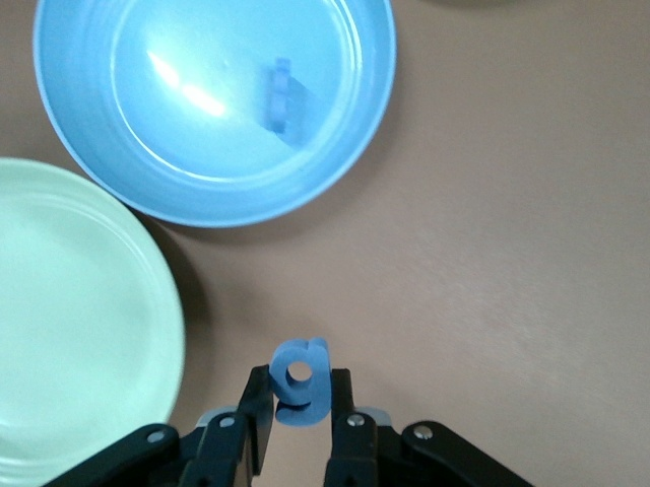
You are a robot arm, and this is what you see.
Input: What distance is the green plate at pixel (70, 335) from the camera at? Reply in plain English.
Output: The green plate at pixel (70, 335) appears at a camera distance of 9.2 inches.
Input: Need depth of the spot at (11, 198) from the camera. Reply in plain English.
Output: The camera is separated from the spot at (11, 198) by 8.9 inches.
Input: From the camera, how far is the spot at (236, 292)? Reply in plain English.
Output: The distance from the camera to the spot at (236, 292) is 9.5 inches.
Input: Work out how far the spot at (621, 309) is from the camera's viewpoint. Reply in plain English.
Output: The spot at (621, 309) lies at roughly 9.6 inches from the camera.
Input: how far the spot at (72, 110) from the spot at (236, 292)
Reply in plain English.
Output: The spot at (72, 110) and the spot at (236, 292) sit about 5.5 inches from each other.
